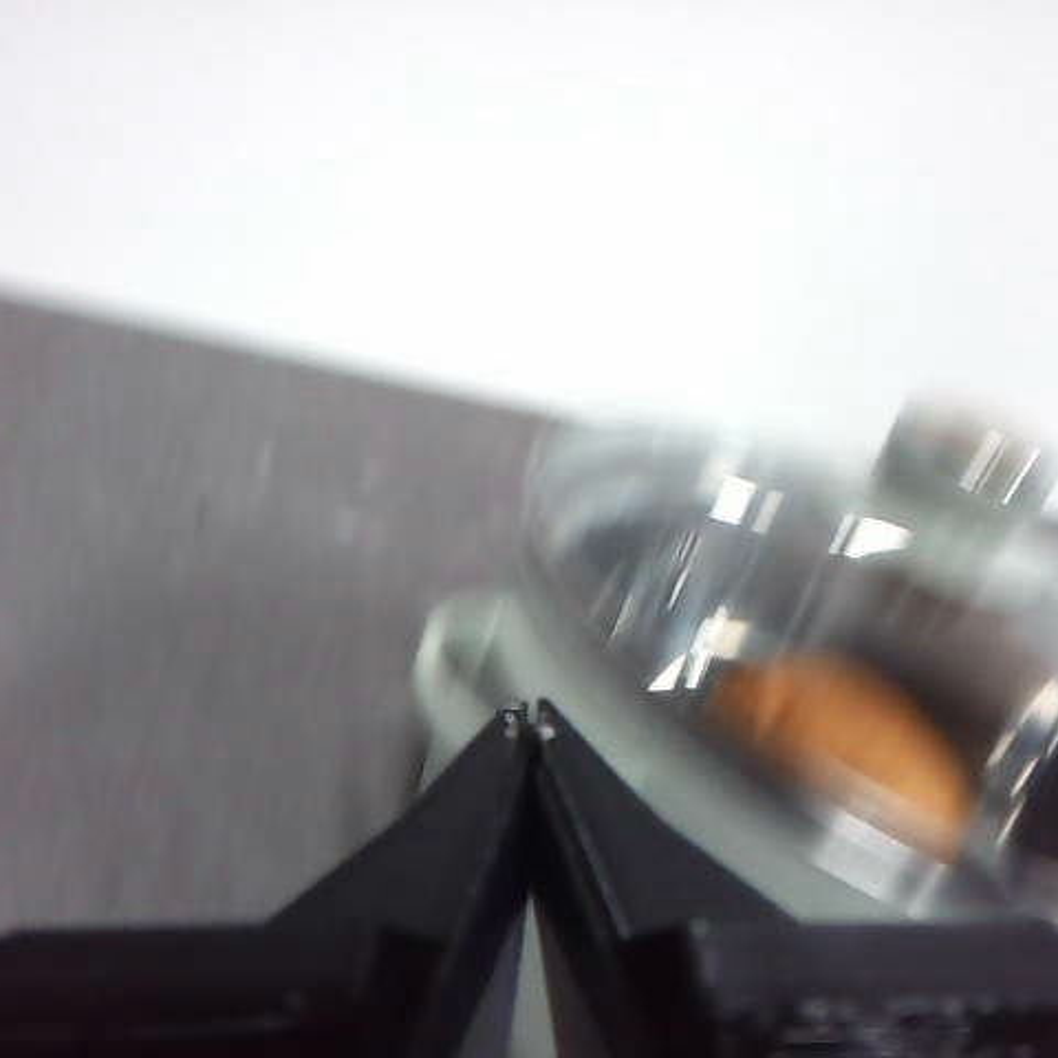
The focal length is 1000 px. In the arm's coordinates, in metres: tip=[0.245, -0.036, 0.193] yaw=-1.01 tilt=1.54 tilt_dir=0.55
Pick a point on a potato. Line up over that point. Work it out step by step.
Potato: pixel (845, 741)
Going straight down, the gripper lands: below the image
Gap right in the image ≈ 0.131 m
Gap up in the image ≈ 0.166 m
Image right, in the arm's axes = (cos(yaw), sin(yaw)) = (cos(-1.01), sin(-1.01)) = (0.532, -0.847)
Image up, in the arm's axes = (-sin(yaw), cos(yaw)) = (0.847, 0.532)
Move = gap right * image right + gap up * image up = 0.131 * (0.532, -0.847) + 0.166 * (0.847, 0.532) = (0.210, -0.023) m
New position = tip + move = (0.245, -0.036) + (0.210, -0.023) = (0.455, -0.059) m
Length of the move = sqrt(0.210^2 + (-0.023)^2) = 0.211 m
Lined up to begin with (within 0.02 m)? 0.211 >= 0.02, so no
